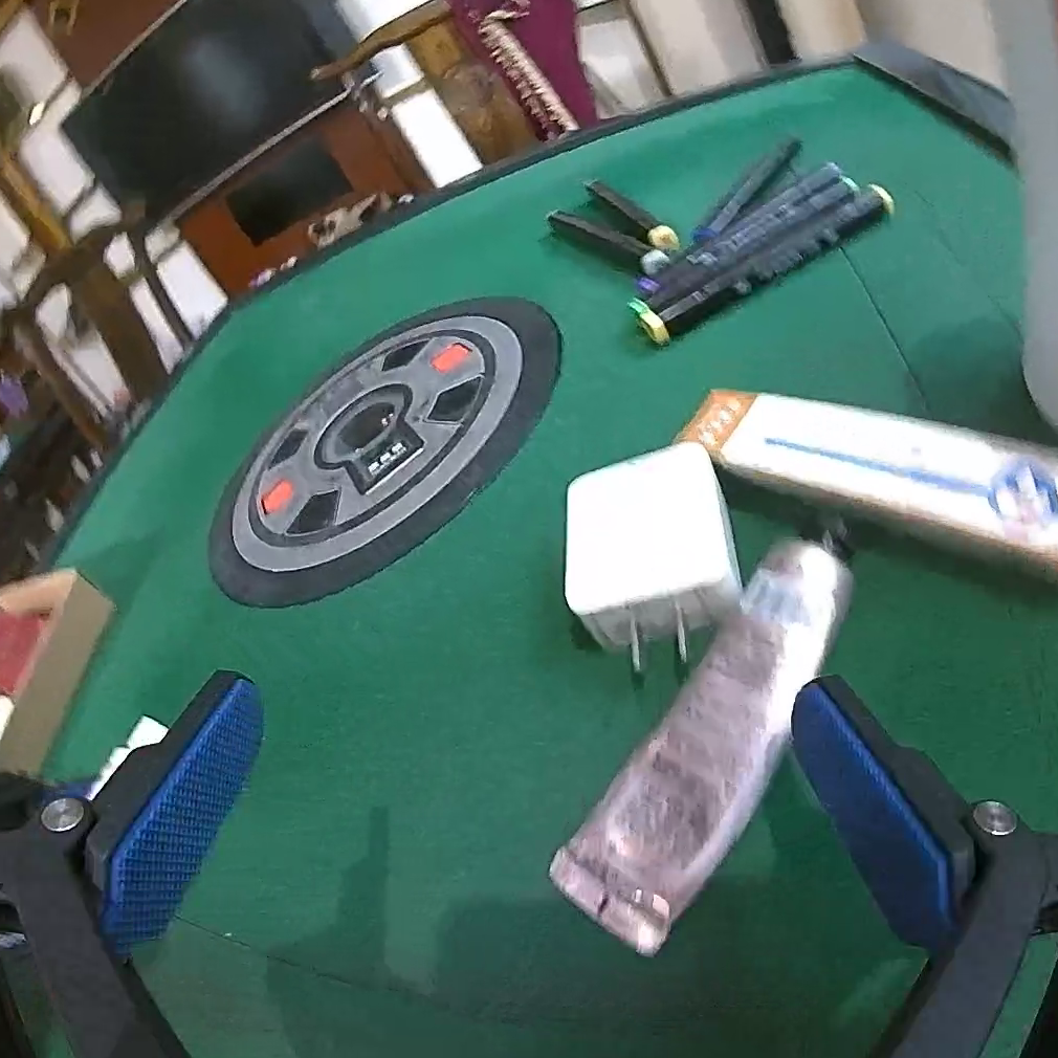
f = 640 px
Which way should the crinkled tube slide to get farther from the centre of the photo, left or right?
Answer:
Right
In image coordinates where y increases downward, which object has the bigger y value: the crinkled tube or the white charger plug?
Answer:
The crinkled tube
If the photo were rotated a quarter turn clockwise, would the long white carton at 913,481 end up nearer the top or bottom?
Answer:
Bottom
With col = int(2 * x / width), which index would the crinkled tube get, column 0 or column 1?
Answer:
Column 1
